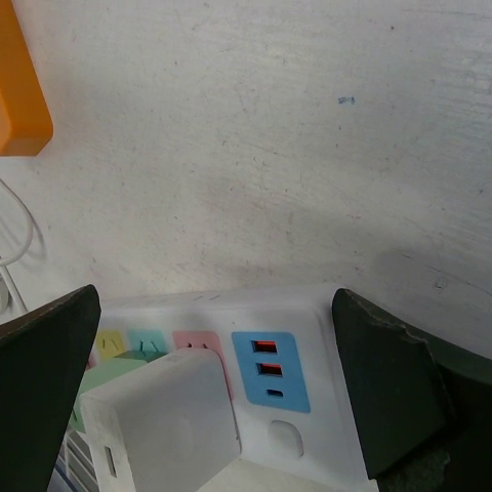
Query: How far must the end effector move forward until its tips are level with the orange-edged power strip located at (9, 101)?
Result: Approx. 6.8 in.
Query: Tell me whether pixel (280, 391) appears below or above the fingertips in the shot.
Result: Below.
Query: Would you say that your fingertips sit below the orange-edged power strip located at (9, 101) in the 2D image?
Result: Yes.
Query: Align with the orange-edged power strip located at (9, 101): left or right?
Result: Left.
